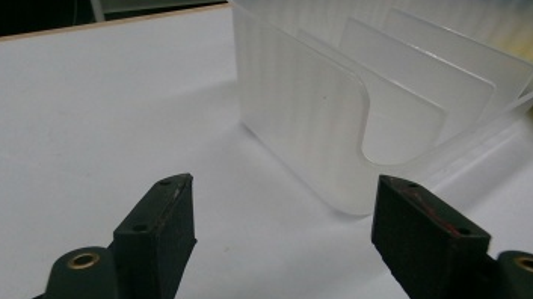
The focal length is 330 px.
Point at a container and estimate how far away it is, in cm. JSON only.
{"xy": [384, 82], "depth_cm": 19.6}
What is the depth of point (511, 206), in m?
0.217
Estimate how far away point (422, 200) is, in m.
0.084
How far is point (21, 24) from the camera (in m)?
1.293
